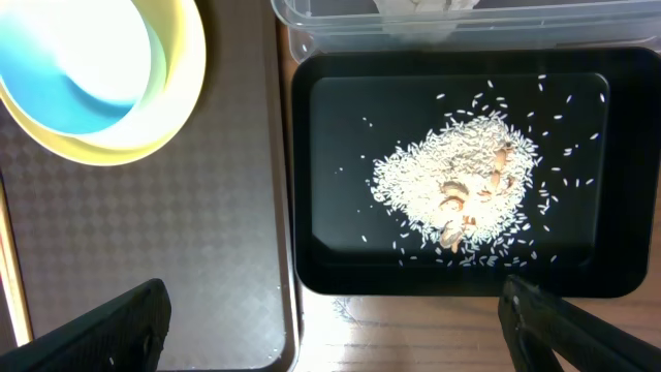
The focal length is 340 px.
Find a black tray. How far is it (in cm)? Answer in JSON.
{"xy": [382, 87], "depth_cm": 28.5}
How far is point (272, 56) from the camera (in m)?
0.29
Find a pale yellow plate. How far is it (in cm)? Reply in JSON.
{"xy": [170, 16], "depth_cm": 27.9}
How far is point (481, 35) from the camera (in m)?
0.24
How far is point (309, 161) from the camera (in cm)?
29.5
